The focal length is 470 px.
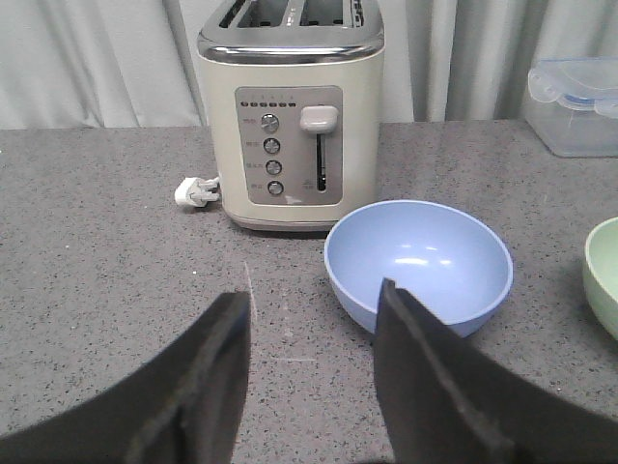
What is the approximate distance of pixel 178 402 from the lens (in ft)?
0.230

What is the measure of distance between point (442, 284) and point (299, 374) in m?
0.135

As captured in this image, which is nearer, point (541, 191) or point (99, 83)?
point (541, 191)

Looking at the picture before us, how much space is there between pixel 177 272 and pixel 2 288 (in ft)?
0.481

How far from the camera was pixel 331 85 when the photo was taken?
351 mm

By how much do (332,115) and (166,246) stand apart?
0.206 metres

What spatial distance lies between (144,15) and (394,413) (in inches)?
22.93

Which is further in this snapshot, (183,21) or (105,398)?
(183,21)

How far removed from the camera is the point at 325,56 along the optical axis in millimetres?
342

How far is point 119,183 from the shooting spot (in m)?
0.537

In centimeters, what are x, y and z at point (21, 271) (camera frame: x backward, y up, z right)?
(-42.4, -5.4, -25.6)

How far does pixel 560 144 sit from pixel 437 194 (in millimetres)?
165

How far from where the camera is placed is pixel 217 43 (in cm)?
35.2

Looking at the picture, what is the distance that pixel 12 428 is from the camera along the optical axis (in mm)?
304

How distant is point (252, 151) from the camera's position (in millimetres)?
386

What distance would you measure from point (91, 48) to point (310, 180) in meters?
0.383

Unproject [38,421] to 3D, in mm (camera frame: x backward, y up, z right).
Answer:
(-307, -136, -175)

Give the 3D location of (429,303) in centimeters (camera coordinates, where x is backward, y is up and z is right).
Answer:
(-36.8, -7.2, 9.3)

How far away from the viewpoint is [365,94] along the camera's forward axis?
1.184 ft

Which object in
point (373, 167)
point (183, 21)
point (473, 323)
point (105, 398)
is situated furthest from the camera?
point (183, 21)

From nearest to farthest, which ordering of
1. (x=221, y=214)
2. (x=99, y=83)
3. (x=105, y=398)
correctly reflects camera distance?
1. (x=105, y=398)
2. (x=221, y=214)
3. (x=99, y=83)

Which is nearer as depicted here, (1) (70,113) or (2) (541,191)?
(2) (541,191)

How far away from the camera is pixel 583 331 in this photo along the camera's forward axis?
0.351 metres
